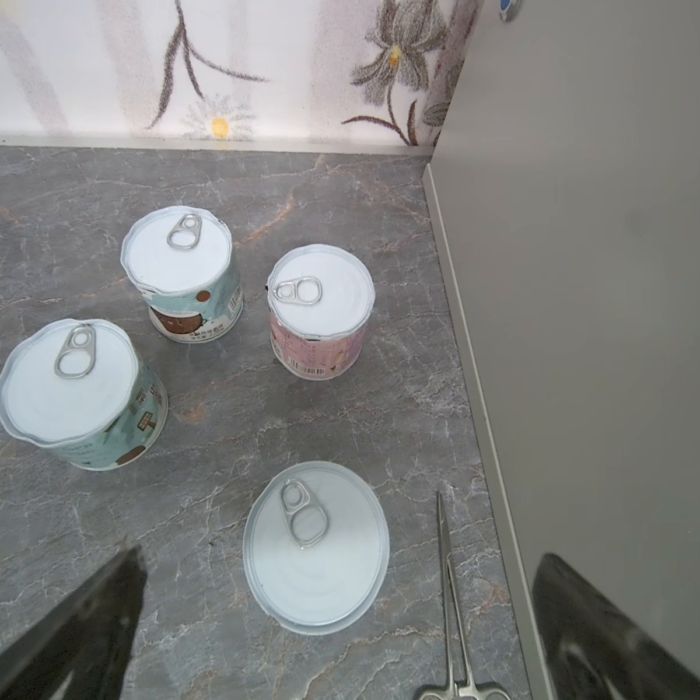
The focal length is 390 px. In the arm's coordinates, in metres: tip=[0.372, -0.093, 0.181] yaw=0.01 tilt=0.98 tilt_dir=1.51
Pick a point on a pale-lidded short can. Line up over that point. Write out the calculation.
Pale-lidded short can: at (81, 402)
Spot straight below the gripper: (307, 575)
Error right in the picture: about -0.129 m
Error up in the picture: about 0.081 m
Picture right, in the arm's axes = (cos(yaw), sin(yaw)) = (cos(0.01), sin(0.01)) = (1.000, 0.010)
Picture up, in the arm's axes = (-sin(yaw), cos(yaw)) = (-0.010, 1.000)
Move = error right * picture right + error up * picture up = -0.129 * (1.000, 0.010) + 0.081 * (-0.010, 1.000) = (-0.130, 0.080) m
Target = tip + move = (0.372, -0.093) + (-0.130, 0.080) = (0.242, -0.013) m
Distance to move = sqrt((-0.130)^2 + 0.080^2) = 0.153 m
Lined up already (within 0.02 m)? 0.153 >= 0.02, so no
